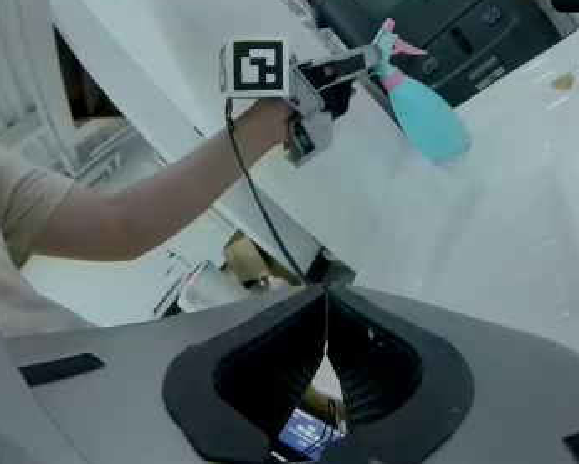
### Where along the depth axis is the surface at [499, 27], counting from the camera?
0.379 m

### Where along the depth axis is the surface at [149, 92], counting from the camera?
1.118 m

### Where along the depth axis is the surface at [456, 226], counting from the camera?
0.245 m

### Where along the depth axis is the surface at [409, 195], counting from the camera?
0.355 m

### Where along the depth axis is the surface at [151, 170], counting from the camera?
3.523 m

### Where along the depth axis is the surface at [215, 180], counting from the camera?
0.298 m

